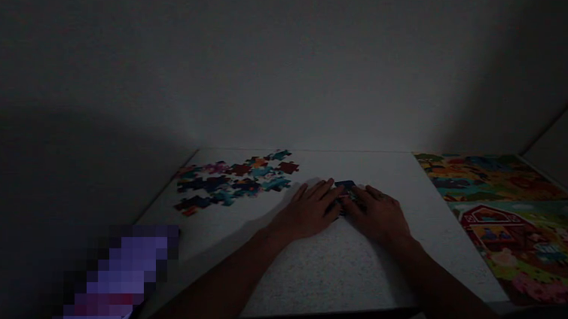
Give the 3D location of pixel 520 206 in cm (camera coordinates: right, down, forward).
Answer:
(50.1, 13.4, 39.1)

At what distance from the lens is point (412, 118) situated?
57.8 centimetres

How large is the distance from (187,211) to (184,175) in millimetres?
137

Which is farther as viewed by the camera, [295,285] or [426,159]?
[426,159]

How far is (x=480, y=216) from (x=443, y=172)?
166 mm

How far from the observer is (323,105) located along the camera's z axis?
2.069 ft

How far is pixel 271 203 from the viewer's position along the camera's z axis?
1.542 feet

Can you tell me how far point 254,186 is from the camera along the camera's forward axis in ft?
1.705

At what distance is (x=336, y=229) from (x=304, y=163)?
248mm

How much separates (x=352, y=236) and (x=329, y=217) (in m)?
0.057

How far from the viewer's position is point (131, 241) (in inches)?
15.14

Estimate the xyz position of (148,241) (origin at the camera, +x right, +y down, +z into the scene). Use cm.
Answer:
(-18.8, 16.2, 39.8)

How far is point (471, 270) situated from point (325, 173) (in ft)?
1.176

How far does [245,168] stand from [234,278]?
1.070 ft

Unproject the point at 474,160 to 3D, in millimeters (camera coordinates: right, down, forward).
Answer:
(527, 2, 547)

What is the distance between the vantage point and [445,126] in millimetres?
560

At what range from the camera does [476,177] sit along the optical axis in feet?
1.576

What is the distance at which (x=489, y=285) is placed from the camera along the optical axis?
27.0 cm

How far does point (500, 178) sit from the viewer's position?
0.472m
